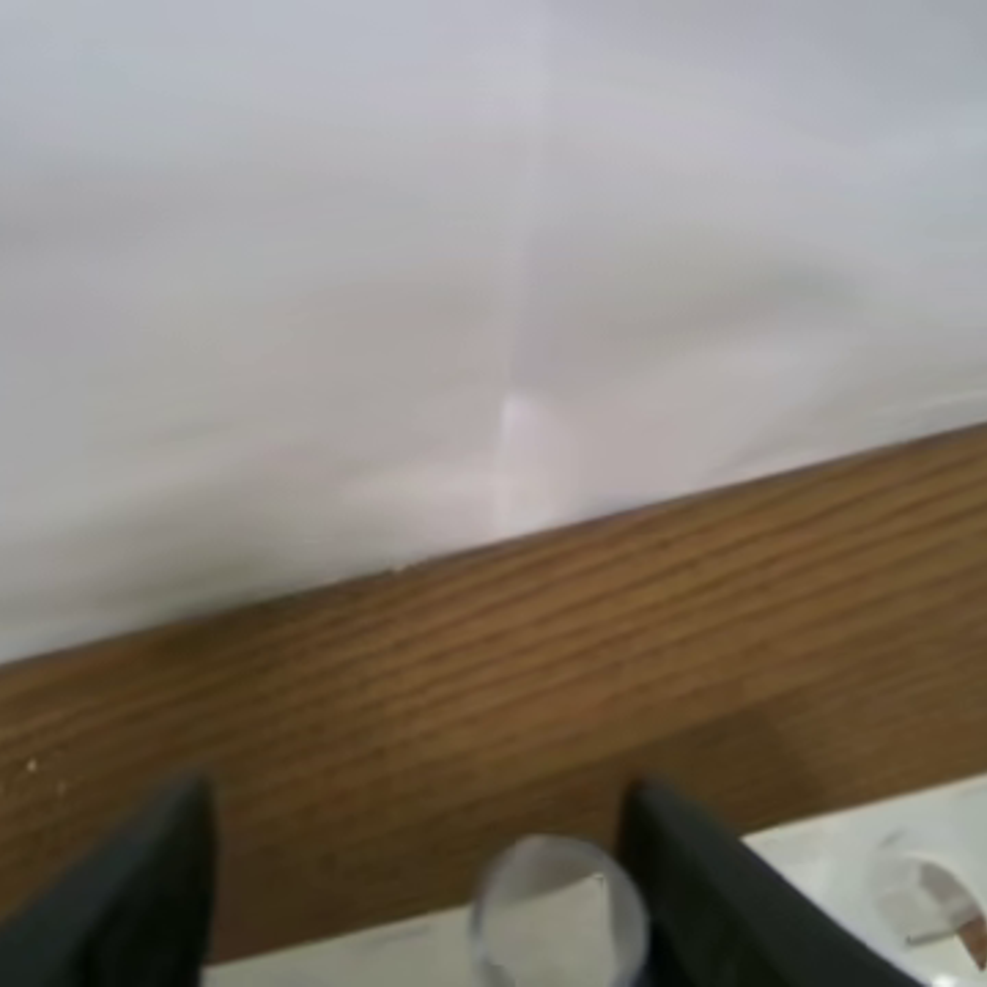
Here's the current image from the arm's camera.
Does the extended centerline of the gripper come within 0.044 m of the rack at <977, 878>? Return JSON.
Answer: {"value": false}
